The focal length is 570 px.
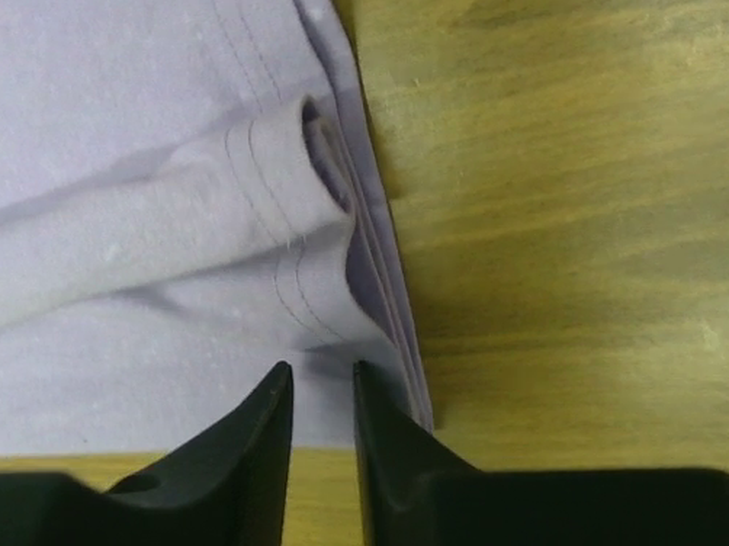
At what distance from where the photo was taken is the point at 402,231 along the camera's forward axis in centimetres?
14.1

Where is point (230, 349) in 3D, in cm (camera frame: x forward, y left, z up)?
(16.3, 3.9, -2.2)

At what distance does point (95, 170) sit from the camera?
0.160 meters

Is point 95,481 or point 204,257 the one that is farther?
point 95,481

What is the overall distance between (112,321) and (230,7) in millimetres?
98

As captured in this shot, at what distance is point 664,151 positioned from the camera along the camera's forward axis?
120 mm

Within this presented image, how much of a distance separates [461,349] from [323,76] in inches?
2.92

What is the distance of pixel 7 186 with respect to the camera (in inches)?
6.72

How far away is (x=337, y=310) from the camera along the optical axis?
13.4 centimetres

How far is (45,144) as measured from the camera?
163 millimetres

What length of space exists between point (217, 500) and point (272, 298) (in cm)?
7.6

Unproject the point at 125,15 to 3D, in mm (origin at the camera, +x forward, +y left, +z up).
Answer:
(145, 61, 65)

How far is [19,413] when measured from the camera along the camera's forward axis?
0.652ft

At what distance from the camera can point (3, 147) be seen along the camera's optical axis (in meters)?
0.167

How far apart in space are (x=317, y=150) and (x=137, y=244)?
0.179 feet

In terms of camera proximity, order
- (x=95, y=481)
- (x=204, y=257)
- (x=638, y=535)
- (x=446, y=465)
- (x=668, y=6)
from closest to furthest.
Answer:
1. (x=638, y=535)
2. (x=446, y=465)
3. (x=668, y=6)
4. (x=204, y=257)
5. (x=95, y=481)

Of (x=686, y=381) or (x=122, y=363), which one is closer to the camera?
(x=686, y=381)

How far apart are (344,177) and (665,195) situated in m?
0.068

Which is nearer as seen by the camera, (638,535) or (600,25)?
(638,535)

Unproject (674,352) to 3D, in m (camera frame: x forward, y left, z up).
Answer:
(0.130, -0.070, -0.018)

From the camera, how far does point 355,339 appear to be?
0.141 m

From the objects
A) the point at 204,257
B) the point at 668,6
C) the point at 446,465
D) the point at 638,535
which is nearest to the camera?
the point at 638,535

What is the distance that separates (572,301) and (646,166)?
0.033 m
